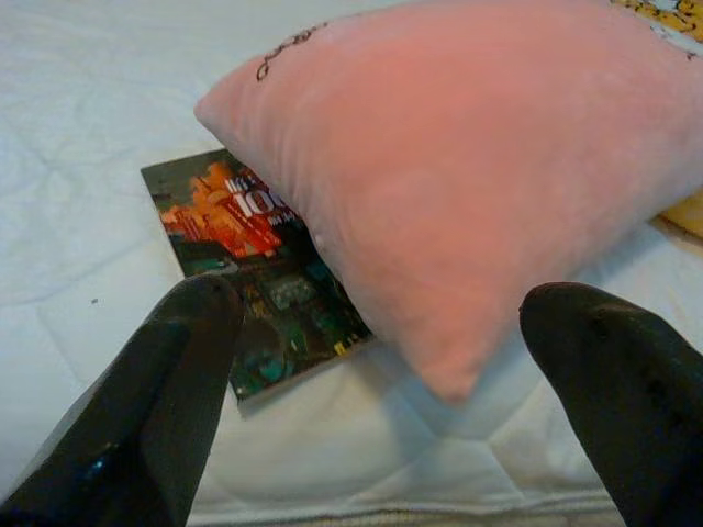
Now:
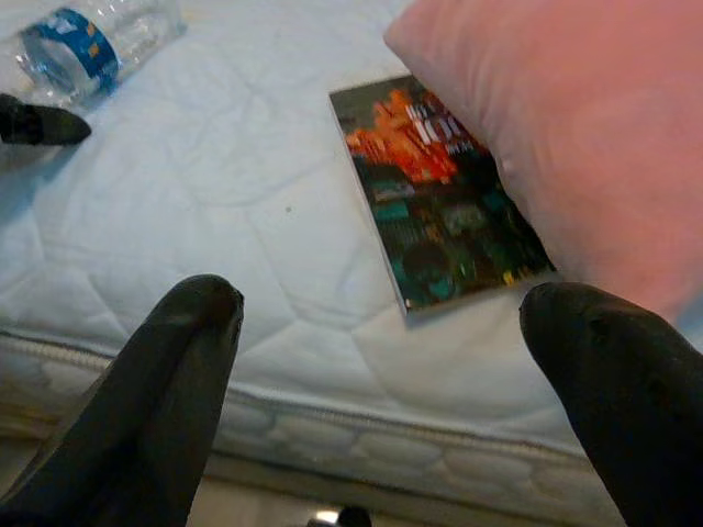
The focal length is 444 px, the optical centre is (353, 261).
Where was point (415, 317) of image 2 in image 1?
[249, 404]
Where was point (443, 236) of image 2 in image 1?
[271, 312]
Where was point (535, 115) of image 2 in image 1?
[336, 191]
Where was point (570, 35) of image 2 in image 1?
[357, 118]
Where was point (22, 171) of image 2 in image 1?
out of view
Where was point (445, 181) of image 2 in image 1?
[269, 254]
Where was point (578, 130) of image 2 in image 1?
[373, 204]
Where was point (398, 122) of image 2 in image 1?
[217, 196]
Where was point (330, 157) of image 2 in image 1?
[143, 238]
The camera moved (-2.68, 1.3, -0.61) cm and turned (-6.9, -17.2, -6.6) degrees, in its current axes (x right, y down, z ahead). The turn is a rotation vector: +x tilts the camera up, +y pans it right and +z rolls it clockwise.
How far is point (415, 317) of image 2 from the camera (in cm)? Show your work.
Same point in image 1: (249, 404)
Lens distortion: small
Without the rotation = (249, 404) rotated by (6.9, 17.2, 6.6) degrees = (373, 339)
Parallax in x = 373 - 415 = -42 px
Pixels from centre = 373 - 353 = 20 px
Depth = (focal length * move right - pixels from centre * move ahead) / parallax = (444 * (-2.68) - 20 * (-0.61)) / (-42) = (-1189.92 - (-12.2)) / (-42) = -1177.72 / (-42) = 28.0 cm
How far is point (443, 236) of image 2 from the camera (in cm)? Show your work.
Same point in image 1: (271, 312)
Lens distortion: small
Without the rotation = (271, 312) rotated by (6.9, 17.2, 6.6) degrees = (403, 256)
Parallax in x = 403 - 443 = -40 px
Pixels from centre = 403 - 353 = 50 px
Depth = (focal length * move right - pixels from centre * move ahead) / parallax = (444 * (-2.68) - 50 * (-0.61)) / (-40) = (-1189.92 - (-30.5)) / (-40) = -1159.42 / (-40) = 29.0 cm
